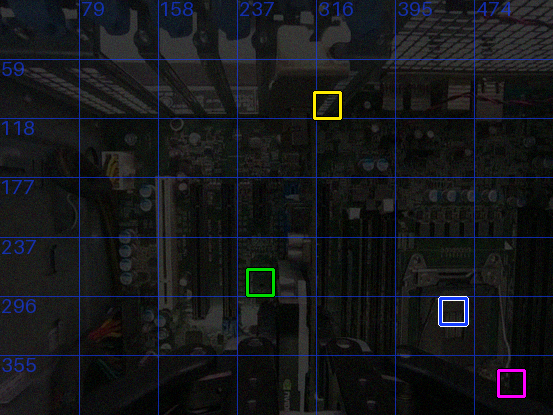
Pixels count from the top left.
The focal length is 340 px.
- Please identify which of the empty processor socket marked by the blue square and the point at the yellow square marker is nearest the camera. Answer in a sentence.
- That would be the point at the yellow square marker.
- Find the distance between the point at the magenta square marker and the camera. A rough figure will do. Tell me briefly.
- Maybe 242 millimeters.
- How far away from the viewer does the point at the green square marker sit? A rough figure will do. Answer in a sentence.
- It's roughly 232 millimeters from the lens.
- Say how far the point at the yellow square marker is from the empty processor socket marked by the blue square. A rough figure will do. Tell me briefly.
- Close to 169 millimeters.
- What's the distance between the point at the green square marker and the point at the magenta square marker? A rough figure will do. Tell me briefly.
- About 195 millimeters, straight-line.
